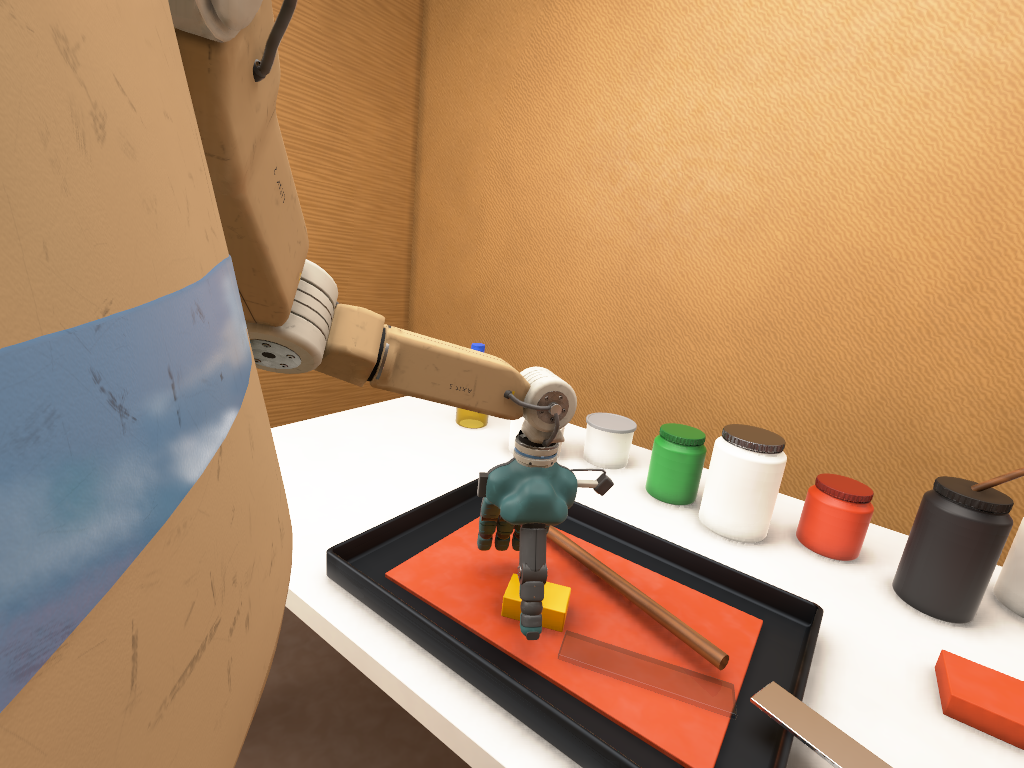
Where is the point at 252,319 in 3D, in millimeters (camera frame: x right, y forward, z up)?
(-232, 462, 58)

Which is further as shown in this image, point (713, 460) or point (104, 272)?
point (713, 460)

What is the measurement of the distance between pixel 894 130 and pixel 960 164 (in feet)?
0.612

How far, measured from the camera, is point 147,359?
0.255ft

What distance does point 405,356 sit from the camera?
581 mm

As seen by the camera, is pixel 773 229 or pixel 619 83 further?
pixel 619 83

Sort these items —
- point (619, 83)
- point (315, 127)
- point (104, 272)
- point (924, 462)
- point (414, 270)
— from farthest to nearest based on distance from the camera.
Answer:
point (414, 270)
point (315, 127)
point (619, 83)
point (924, 462)
point (104, 272)

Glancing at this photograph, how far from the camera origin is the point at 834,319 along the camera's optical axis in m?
1.582

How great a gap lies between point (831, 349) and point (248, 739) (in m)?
1.968

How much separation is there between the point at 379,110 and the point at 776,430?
2.072 meters

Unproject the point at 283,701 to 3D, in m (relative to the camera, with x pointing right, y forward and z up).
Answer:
(-0.635, 1.438, -0.883)

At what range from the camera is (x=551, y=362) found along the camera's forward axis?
2.221 meters

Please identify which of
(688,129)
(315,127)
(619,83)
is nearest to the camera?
(688,129)

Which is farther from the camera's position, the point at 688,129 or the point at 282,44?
the point at 282,44

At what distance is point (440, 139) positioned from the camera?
2.388m

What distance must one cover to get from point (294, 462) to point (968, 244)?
1.804 meters

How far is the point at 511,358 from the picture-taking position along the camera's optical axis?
92.38 inches

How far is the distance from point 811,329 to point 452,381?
1442mm

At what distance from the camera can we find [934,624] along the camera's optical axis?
85.3 cm

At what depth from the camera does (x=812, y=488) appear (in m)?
1.047

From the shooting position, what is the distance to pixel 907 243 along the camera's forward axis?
4.755ft

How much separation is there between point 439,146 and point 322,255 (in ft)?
2.456

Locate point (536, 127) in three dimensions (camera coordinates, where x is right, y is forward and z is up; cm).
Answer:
(9.9, 208.3, 103.3)
